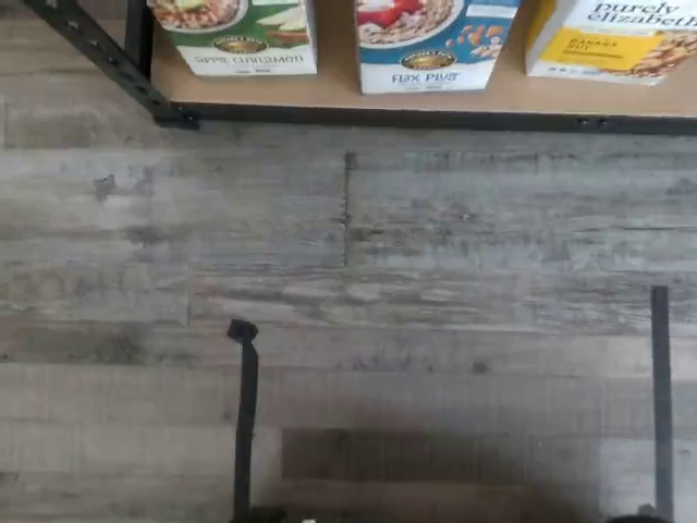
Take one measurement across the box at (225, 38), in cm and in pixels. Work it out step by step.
Physical span: about 12.7 cm
Endpoints: (170, 38), (314, 38)
Span in pixels = 314 - 170 = 144 px
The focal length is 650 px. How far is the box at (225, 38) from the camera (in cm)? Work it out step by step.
Distance from the camera = focal length * physical span / span in pixels = 650 * 12.7 / 144 = 57.3 cm
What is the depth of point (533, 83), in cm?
67.7
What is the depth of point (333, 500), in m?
0.742
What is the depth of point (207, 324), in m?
0.756
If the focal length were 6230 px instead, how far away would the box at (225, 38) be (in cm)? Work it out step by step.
Distance from the camera = focal length * physical span / span in pixels = 6230 * 12.7 / 144 = 549.5 cm
